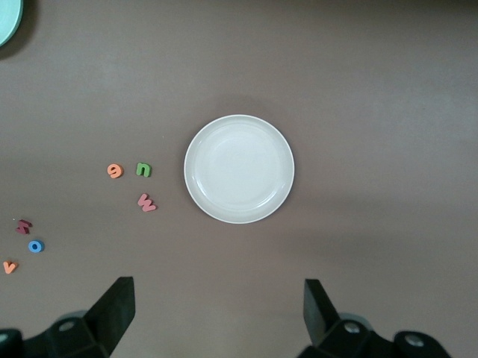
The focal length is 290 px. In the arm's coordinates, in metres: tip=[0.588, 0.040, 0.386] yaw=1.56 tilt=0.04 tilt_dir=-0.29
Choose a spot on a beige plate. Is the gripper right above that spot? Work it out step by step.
Beige plate: pixel (239, 169)
Going straight down, the gripper lands at: (235, 180)
Gap right in the picture ≈ 0.008 m
Gap up in the picture ≈ 0.020 m
Picture right, in the arm's axes = (cos(yaw), sin(yaw)) = (cos(1.56), sin(1.56)) = (0.011, 1.000)
Picture up, in the arm's axes = (-sin(yaw), cos(yaw)) = (-1.000, 0.011)
Move = gap right × picture right + gap up × picture up = 0.008 × (0.011, 1.000) + 0.020 × (-1.000, 0.011) = (-0.020, 0.008) m
Goal = tip + move = (0.588, 0.040) + (-0.020, 0.008) = (0.568, 0.048) m
Distance to move = √((-0.020)² + 0.008²) = 0.022 m
Lined up (within 0.02 m)? 0.022 ≥ 0.02, so no
